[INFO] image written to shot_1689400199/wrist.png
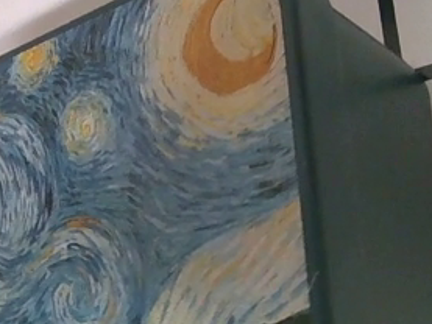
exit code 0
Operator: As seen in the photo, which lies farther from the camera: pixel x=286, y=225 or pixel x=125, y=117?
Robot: pixel x=125, y=117
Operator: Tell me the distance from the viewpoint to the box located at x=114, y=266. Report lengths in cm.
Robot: about 11.7cm
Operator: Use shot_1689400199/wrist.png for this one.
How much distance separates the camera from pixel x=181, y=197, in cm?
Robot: about 11.0cm
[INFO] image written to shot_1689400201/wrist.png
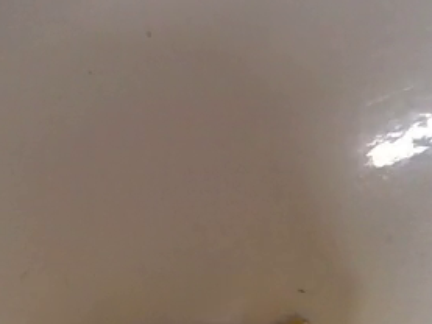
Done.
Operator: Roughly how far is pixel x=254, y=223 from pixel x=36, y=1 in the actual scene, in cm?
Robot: about 3.9cm
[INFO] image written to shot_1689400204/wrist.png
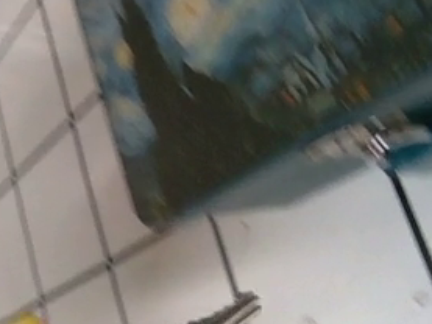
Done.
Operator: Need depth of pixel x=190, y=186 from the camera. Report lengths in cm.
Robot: about 21.1cm
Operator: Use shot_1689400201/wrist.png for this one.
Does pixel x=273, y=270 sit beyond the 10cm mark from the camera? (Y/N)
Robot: N
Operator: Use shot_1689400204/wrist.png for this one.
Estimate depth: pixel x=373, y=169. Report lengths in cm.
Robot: about 24.6cm
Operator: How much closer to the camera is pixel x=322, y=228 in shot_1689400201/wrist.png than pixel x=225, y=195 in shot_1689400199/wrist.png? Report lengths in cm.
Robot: 2.3cm
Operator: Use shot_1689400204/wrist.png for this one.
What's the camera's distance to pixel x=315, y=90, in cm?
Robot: about 17.2cm
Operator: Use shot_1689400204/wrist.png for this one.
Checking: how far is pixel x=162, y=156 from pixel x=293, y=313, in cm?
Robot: about 10.2cm
